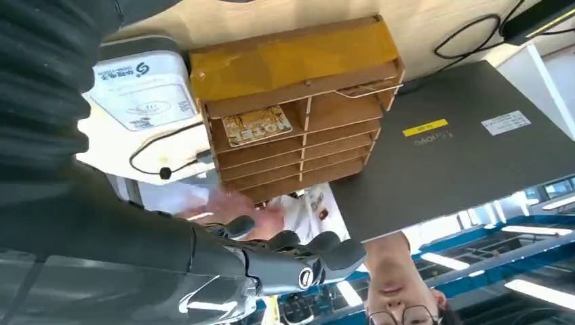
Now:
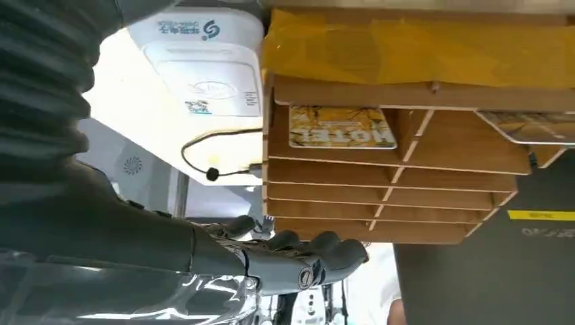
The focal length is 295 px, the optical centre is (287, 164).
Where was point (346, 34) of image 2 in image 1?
[243, 57]
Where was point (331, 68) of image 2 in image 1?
[239, 85]
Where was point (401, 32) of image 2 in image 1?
[278, 48]
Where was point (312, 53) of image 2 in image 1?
[223, 77]
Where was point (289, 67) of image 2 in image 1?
[210, 91]
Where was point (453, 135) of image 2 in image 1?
[333, 103]
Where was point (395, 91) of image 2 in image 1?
[284, 90]
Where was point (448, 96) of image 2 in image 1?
[317, 86]
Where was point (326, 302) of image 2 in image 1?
hidden
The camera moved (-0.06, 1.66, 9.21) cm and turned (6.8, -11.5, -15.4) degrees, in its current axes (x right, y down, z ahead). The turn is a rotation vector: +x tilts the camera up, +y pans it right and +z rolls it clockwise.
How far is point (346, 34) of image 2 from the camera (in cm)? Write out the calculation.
Match in image 1: (243, 57)
Lens distortion: small
Corrected for the turn = (243, 57) rotated by (-6.8, 11.5, 15.4) degrees = (327, 95)
Parallax in y = 95 - 34 = 61 px
Pixels from centre = 95 - 164 = -69 px
Depth = (focal length * move down - pixels from centre * move ahead) / parallax = (295 * 1.66 - (-69) * 9.21) / 61 = (489.7 - (-635.49)) / 61 = 1125.19 / 61 = 18.4 cm
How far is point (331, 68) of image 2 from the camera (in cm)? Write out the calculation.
Match in image 1: (239, 85)
Lens distortion: small
Corrected for the turn = (239, 85) rotated by (-6.8, 11.5, 15.4) degrees = (316, 120)
Parallax in y = 120 - 68 = 52 px
Pixels from centre = 120 - 164 = -44 px
Depth = (focal length * move down - pixels from centre * move ahead) / parallax = (295 * 1.66 - (-44) * 9.21) / 52 = (489.7 - (-405.24)) / 52 = 894.94 / 52 = 17.2 cm
